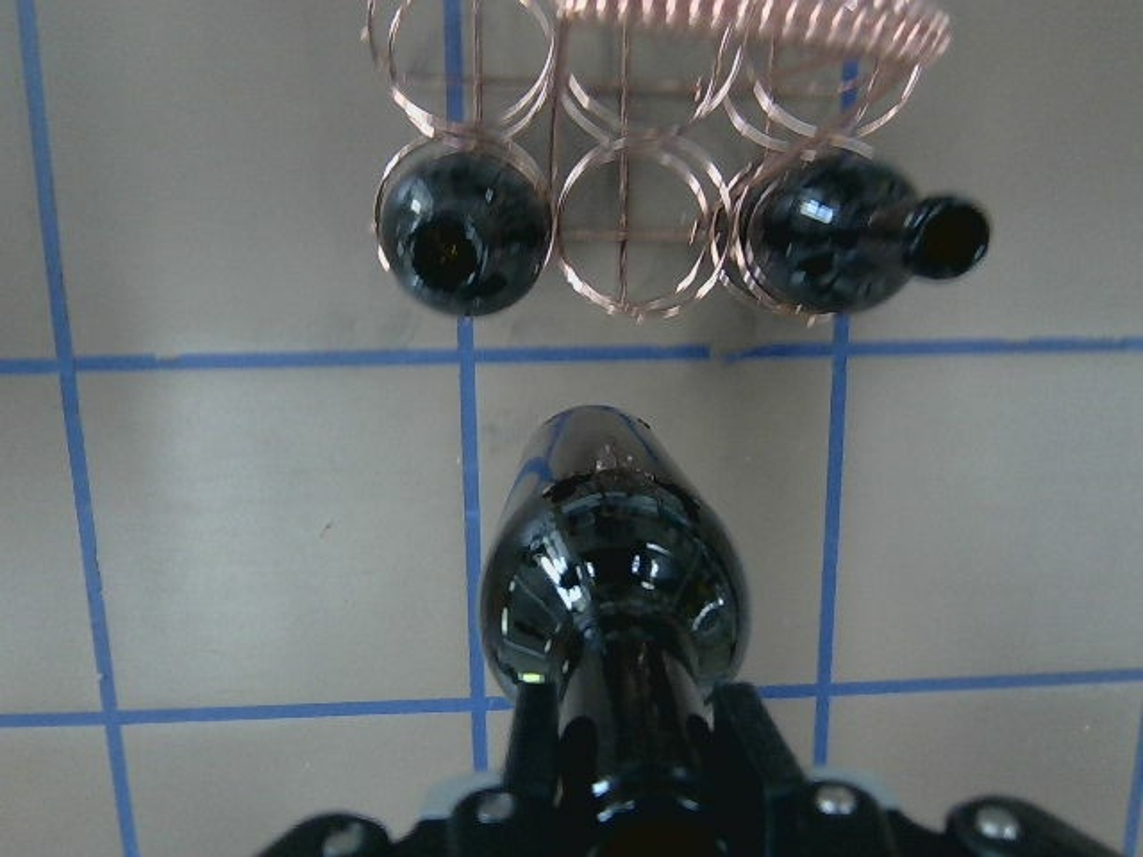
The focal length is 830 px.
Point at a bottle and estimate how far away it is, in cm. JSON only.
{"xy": [461, 215], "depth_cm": 25.2}
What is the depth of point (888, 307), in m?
0.520
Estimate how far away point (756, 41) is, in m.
0.481
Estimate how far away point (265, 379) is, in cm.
50.7
